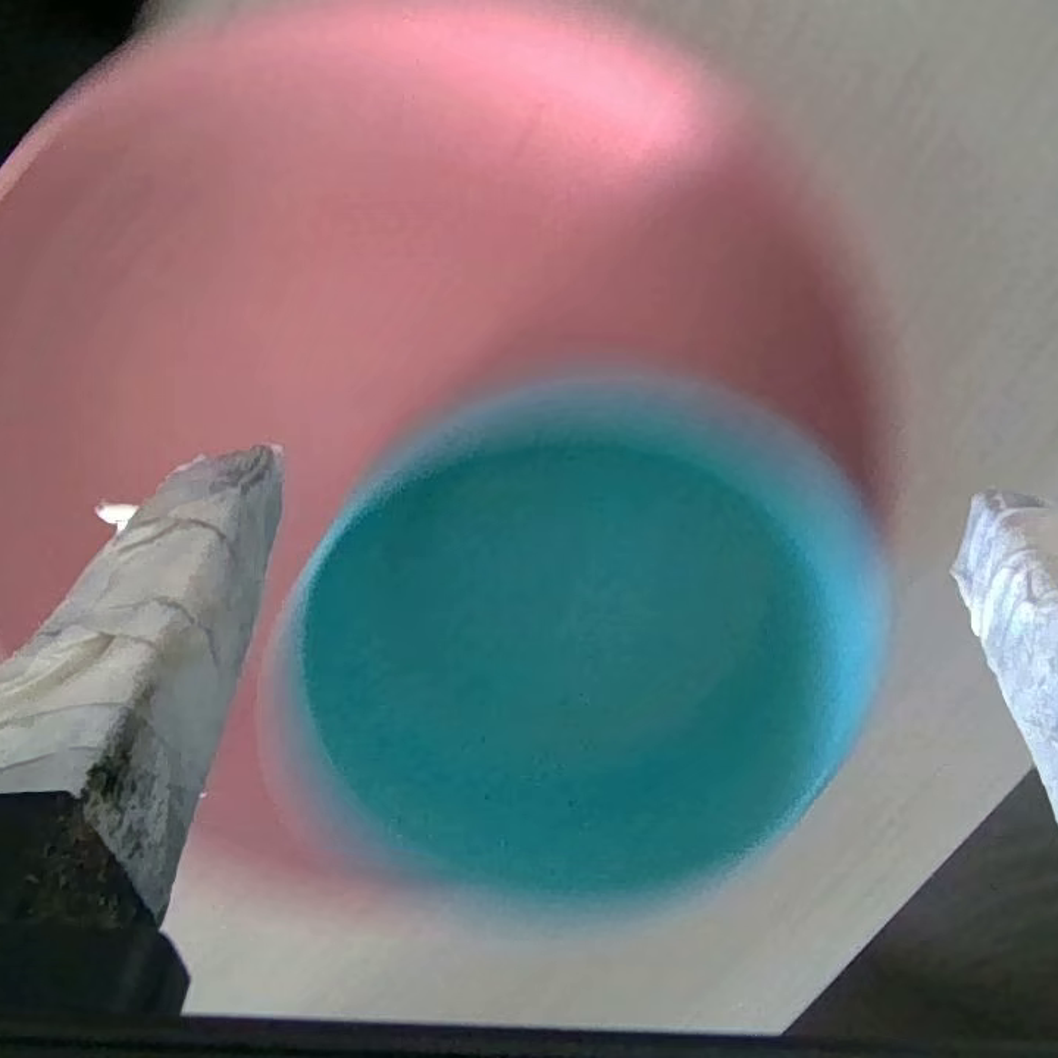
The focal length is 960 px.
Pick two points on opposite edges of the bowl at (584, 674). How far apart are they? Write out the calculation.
True size ~ 11.4 cm
Edges: (584, 385), (584, 902)
Size in pixels = 902 - 385 = 517 px
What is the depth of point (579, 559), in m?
0.228
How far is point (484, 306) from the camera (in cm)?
20.7
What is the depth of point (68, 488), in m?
0.209
